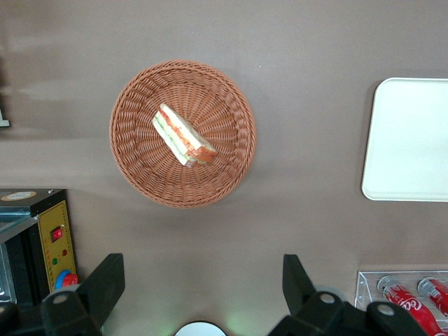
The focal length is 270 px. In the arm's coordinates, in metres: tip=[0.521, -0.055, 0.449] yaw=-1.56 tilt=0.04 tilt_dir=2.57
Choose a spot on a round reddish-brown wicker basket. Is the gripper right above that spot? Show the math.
Round reddish-brown wicker basket: at (228, 104)
Spot straight below the gripper: (223, 156)
Gap right in the picture ≈ 0.012 m
Gap up in the picture ≈ 0.108 m
Picture right, in the arm's axes = (cos(yaw), sin(yaw)) = (cos(-1.56), sin(-1.56)) = (0.011, -1.000)
Picture up, in the arm's axes = (-sin(yaw), cos(yaw)) = (1.000, 0.011)
Move = gap right × picture right + gap up × picture up = 0.012 × (0.011, -1.000) + 0.108 × (1.000, 0.011) = (0.108, -0.011) m
Goal = tip + move = (0.521, -0.055) + (0.108, -0.011) = (0.629, -0.066) m
Length of the move = √(0.108² + (-0.011)²) = 0.109 m
Lined up (within 0.02 m)? 0.109 ≥ 0.02, so no
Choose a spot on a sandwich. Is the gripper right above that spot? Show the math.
Sandwich: at (184, 136)
Spot straight below the gripper: (223, 156)
Gap right in the picture ≈ -0.067 m
Gap up in the picture ≈ 0.050 m
Picture right, in the arm's axes = (cos(yaw), sin(yaw)) = (cos(-1.56), sin(-1.56)) = (0.011, -1.000)
Picture up, in the arm's axes = (-sin(yaw), cos(yaw)) = (1.000, 0.011)
Move = gap right × picture right + gap up × picture up = -0.067 × (0.011, -1.000) + 0.050 × (1.000, 0.011) = (0.049, 0.068) m
Goal = tip + move = (0.521, -0.055) + (0.049, 0.068) = (0.570, 0.013) m
Length of the move = √(0.049² + 0.068²) = 0.084 m
Lined up (within 0.02 m)? 0.084 ≥ 0.02, so no
